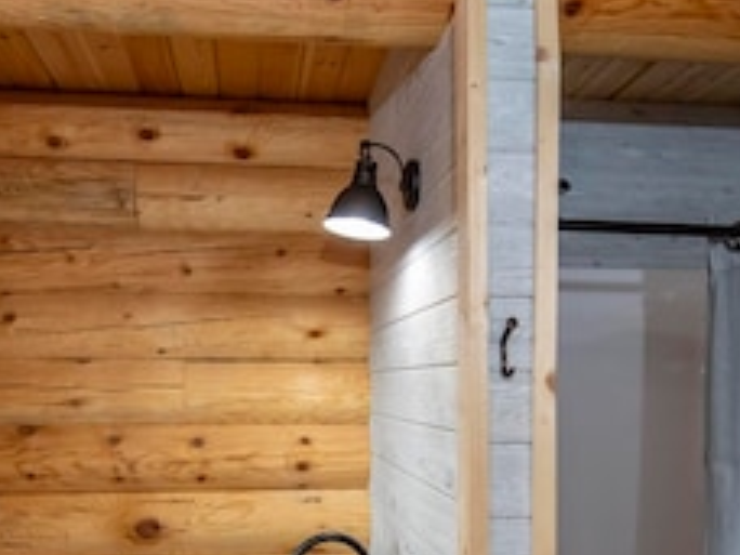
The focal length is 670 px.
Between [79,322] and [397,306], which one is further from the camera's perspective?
[79,322]

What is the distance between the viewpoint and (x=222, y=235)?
219 cm

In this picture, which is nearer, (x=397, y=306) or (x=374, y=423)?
(x=397, y=306)

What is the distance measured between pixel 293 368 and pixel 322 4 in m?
1.15

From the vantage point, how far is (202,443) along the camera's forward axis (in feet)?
6.74

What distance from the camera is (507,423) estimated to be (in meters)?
1.11

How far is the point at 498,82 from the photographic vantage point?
122 cm

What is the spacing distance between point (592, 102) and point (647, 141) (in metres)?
0.21

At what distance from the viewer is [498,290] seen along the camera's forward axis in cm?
115

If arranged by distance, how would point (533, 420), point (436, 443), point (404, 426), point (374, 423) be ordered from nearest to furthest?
point (533, 420) → point (436, 443) → point (404, 426) → point (374, 423)

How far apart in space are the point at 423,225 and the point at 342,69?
769mm

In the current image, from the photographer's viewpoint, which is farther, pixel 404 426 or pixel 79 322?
pixel 79 322

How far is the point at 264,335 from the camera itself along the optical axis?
214cm

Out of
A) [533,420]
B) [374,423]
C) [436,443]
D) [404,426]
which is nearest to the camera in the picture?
[533,420]

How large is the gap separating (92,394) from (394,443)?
1003 mm

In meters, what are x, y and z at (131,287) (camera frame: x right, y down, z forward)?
(-0.78, 0.06, 2.12)

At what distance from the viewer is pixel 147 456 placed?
2.02 meters

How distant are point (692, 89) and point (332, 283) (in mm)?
1195

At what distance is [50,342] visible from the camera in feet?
6.70

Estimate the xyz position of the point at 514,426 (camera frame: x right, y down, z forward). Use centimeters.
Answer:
(23, 27, 111)

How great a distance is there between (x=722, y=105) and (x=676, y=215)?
0.37 metres

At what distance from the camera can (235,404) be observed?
6.84 feet

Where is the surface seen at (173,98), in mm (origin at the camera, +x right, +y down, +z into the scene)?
(-634, -516, 2175)
